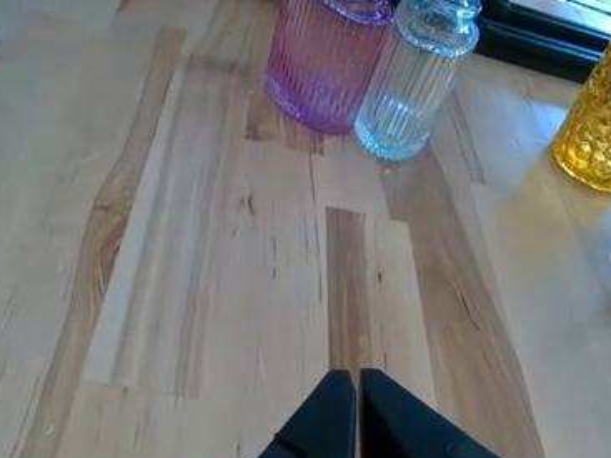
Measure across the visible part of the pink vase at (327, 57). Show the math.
True span ≈ 5.8 cm
Opposite edges: (274, 40), (372, 72)
Span in pixels = √((372 - 274)² + (72 - 40)²) = 103 px
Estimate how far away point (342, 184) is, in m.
0.284
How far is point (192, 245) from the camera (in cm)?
23.1
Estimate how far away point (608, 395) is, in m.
0.241
